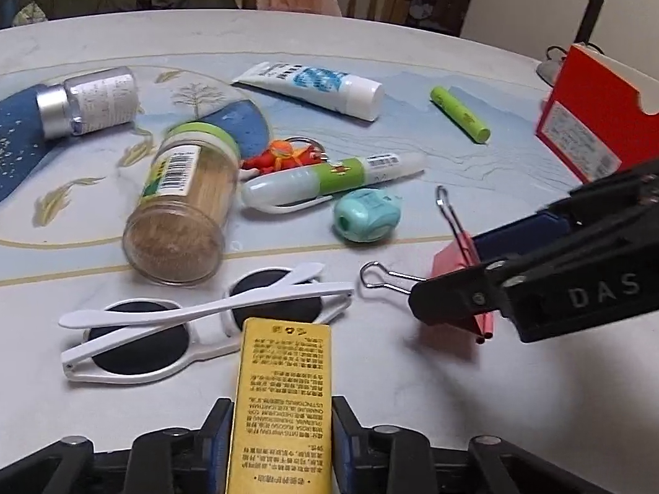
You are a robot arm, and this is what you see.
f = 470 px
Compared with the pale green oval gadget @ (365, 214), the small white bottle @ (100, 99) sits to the left in the photo.
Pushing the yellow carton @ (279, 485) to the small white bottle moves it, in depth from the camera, farther
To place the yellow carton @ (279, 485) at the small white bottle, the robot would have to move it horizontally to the left in the image.
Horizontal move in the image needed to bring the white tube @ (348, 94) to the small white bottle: left.
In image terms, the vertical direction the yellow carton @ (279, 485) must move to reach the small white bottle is up.
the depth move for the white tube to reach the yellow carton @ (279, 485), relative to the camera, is closer
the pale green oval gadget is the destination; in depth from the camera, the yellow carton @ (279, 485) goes farther
